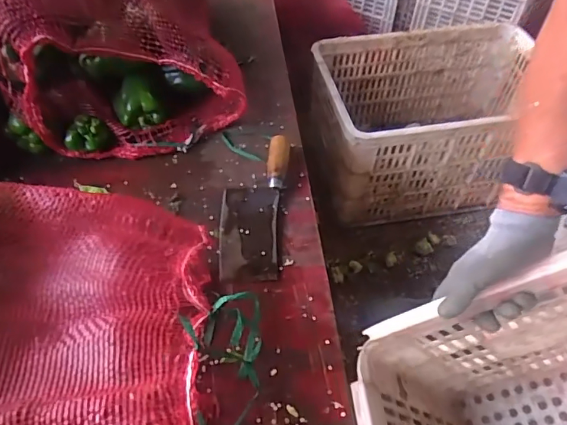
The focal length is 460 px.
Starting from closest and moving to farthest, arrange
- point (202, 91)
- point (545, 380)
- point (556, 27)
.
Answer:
point (556, 27) < point (545, 380) < point (202, 91)

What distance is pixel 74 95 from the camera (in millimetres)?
822

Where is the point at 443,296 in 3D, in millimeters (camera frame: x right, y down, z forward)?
(181, 95, 534)

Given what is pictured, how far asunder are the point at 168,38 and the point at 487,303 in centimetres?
64.7

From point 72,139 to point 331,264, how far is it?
63.0 centimetres

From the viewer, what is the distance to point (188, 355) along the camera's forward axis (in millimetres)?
444

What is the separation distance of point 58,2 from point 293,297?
635mm

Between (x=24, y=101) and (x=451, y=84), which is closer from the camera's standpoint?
(x=24, y=101)

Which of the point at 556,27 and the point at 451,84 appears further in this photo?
the point at 451,84

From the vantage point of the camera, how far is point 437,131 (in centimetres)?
99.2

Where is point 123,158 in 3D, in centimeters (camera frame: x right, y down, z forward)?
(-28.0, -9.5, 79.4)

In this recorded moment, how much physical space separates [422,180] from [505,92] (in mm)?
489

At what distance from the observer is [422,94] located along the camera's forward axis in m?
1.40

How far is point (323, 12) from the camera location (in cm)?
162.2

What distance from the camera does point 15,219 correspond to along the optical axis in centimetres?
53.6

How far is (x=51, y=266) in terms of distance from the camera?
513mm

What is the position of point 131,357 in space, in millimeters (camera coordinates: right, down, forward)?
(-145, 138, 433)

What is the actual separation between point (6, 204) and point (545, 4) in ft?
5.33

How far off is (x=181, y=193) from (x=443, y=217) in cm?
76.4

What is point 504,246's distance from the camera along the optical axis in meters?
0.47

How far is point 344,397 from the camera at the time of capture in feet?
1.74

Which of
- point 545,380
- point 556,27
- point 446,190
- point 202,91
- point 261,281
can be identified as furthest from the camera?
point 446,190

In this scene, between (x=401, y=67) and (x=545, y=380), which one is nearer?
(x=545, y=380)
